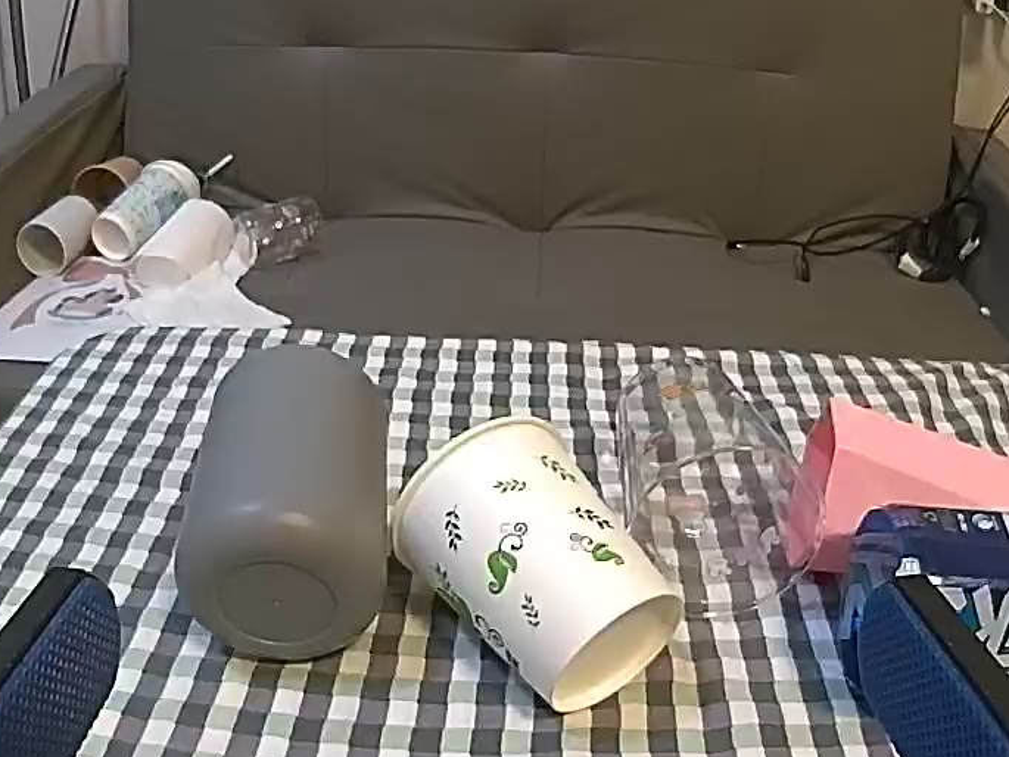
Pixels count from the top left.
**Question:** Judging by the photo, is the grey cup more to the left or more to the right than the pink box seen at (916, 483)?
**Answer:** Left.

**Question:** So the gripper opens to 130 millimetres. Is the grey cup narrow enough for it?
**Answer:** Yes.

